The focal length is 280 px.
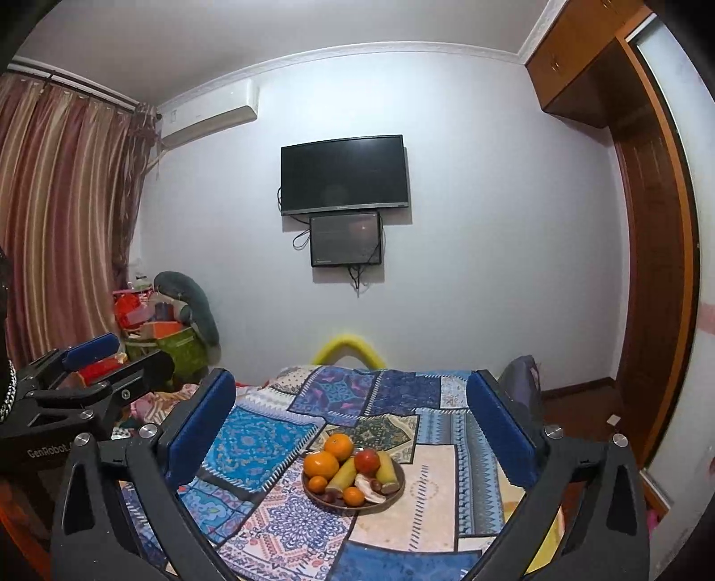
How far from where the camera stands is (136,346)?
4.378ft

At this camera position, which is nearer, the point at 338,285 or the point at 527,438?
the point at 527,438

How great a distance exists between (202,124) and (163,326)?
1.414m

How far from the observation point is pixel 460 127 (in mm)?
1361

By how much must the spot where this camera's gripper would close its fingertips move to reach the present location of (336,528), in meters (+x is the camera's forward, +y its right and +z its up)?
(0.200, -0.022, -0.339)

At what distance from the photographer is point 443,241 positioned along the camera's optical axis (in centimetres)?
147.5

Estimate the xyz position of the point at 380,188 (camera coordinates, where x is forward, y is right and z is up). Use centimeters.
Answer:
(142.3, 17.2, 58.5)

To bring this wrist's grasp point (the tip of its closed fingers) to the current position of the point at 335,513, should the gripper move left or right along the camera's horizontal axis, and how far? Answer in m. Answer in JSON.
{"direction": "left", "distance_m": 0.024}

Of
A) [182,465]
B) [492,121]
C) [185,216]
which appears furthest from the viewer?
[185,216]

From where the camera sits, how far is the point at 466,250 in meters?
1.462

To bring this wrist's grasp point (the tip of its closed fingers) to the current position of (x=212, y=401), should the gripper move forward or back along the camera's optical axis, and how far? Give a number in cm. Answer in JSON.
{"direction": "back", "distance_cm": 3.4}

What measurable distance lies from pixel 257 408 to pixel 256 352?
3.535ft

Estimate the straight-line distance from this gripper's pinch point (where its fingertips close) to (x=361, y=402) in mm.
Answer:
694

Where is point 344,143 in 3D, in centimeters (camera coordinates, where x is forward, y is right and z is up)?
(141.4, -2.6, 87.7)

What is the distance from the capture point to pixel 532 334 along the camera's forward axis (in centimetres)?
145.7

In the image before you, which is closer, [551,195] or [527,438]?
[527,438]

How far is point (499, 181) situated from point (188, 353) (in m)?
2.207

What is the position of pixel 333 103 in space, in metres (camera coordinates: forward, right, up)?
(1.448, -0.100, 1.230)

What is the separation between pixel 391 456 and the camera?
526 millimetres

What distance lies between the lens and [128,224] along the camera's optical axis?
1570 millimetres

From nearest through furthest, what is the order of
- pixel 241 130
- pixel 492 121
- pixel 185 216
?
pixel 492 121 < pixel 241 130 < pixel 185 216

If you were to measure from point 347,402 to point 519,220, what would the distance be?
1418 mm

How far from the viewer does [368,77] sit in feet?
4.558

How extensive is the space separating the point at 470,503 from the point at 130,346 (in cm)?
189.2

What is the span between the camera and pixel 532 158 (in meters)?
1.313

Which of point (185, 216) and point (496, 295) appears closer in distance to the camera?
point (496, 295)

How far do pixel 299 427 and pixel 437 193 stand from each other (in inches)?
54.03
